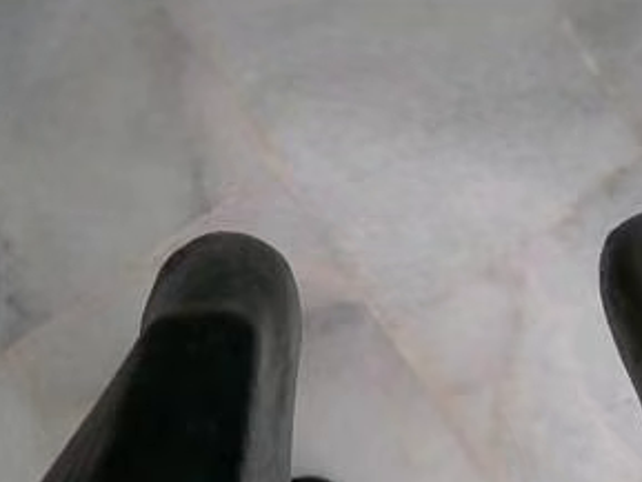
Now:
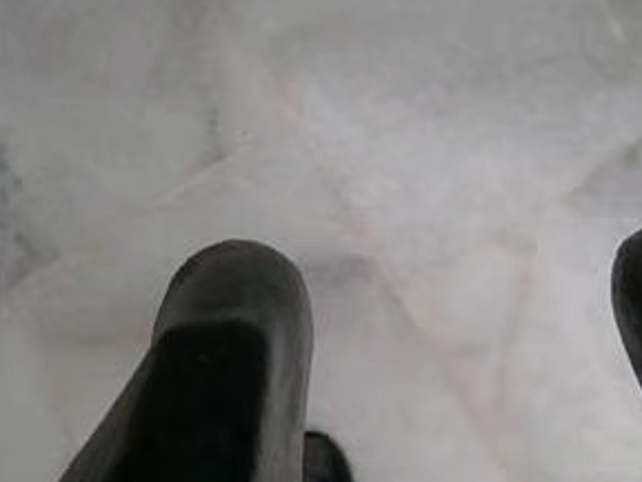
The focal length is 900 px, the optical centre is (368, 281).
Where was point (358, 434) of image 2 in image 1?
[357, 477]
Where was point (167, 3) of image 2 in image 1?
[146, 60]
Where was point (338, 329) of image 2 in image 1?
[333, 374]
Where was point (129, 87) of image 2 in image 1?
[113, 145]
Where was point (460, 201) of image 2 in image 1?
[446, 239]
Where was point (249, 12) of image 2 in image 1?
[228, 65]
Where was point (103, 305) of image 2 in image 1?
[97, 363]
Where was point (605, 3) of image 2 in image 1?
[576, 37]
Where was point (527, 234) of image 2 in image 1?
[514, 269]
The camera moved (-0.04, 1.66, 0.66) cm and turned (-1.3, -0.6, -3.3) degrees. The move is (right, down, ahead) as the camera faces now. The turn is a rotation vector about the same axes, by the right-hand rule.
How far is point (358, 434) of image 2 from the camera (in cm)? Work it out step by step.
Same point in image 1: (357, 477)
Lens distortion: small
With the camera's turn undone = (357, 477) rotated by (1.3, 0.6, 3.3) degrees = (356, 455)
Disparity in y = 455 - 434 = 21 px
Pixels from centre = 455 - 281 = 174 px
Depth = (focal length * move down - pixels from centre * move ahead) / disparity = (900 * 1.66 - 174 * 0.66) / 21 = (1494 - 114.84) / 21 = 1379.16 / 21 = 65.7 cm
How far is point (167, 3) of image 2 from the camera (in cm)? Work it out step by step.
Same point in image 1: (146, 60)
Lens distortion: small
With the camera's turn undone = (146, 60) rotated by (1.3, 0.6, 3.3) degrees = (168, 27)
Disparity in y = 27 - 3 = 24 px
Pixels from centre = 27 - 281 = -254 px
Depth = (focal length * move down - pixels from centre * move ahead) / disparity = (900 * 1.66 - (-254) * 0.66) / 24 = (1494 - (-167.64)) / 24 = 1661.64 / 24 = 69.2 cm
